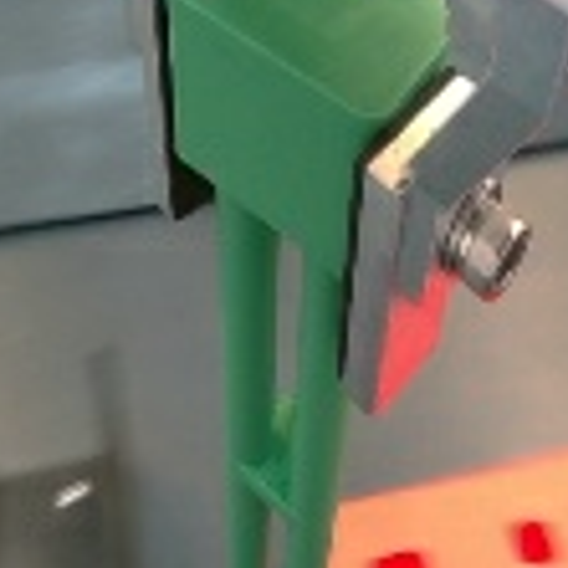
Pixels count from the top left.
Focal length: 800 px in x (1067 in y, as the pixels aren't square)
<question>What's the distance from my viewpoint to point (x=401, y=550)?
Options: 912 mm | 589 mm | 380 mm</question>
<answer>380 mm</answer>
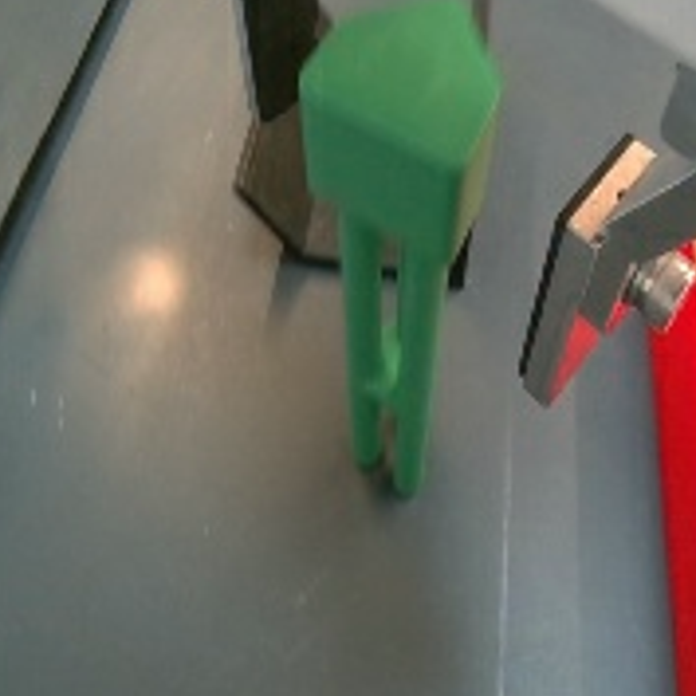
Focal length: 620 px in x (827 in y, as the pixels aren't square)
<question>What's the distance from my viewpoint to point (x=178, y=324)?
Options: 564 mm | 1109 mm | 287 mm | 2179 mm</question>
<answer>287 mm</answer>
